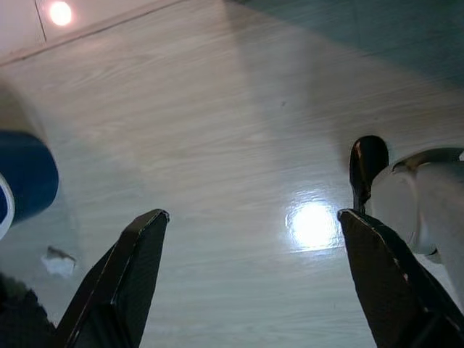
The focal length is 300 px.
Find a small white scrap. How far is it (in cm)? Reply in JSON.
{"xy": [56, 260], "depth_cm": 76.4}
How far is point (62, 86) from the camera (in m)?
0.68
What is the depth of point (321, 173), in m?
0.62
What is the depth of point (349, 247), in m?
0.10
